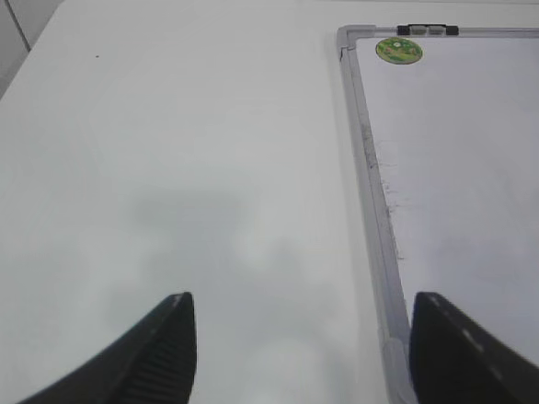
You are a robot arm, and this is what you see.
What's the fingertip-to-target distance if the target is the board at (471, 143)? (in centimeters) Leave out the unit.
37.6
